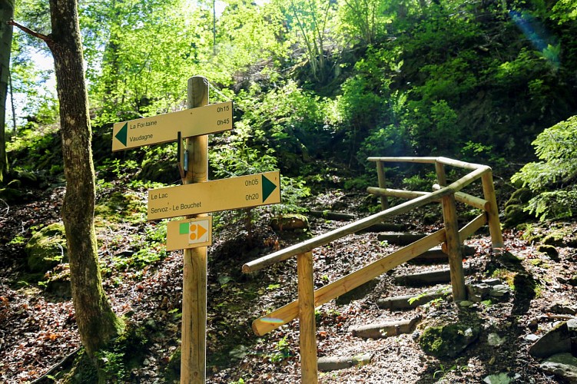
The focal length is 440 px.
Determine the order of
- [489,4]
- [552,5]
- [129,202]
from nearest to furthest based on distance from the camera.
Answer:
[129,202] → [552,5] → [489,4]

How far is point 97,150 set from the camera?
13.4 metres

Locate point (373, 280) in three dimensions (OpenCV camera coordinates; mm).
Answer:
(1109, 1164, 5785)

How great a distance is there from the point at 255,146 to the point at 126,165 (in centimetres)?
358

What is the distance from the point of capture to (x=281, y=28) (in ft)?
68.9

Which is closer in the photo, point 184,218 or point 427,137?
point 184,218

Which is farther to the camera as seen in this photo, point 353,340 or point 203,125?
point 353,340

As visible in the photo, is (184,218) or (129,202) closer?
(184,218)

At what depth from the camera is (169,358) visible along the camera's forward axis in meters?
5.03

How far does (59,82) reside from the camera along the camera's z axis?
18.1ft

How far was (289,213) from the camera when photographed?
7.75 meters

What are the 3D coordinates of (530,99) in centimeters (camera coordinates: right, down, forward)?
(561, -215, 1022)

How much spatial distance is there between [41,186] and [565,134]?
1087 cm

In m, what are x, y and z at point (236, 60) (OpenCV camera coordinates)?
(-1.99, -5.01, 16.78)

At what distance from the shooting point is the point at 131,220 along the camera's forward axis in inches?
355

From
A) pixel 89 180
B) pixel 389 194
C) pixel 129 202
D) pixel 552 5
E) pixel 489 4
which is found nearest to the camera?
pixel 89 180

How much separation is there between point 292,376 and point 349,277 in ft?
4.22

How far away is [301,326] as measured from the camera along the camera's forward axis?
3.40 meters

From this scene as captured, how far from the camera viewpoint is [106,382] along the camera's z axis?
4801 mm

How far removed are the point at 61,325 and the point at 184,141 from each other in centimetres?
398

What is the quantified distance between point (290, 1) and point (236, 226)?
1214 cm

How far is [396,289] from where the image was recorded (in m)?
5.46

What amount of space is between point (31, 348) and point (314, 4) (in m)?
14.9
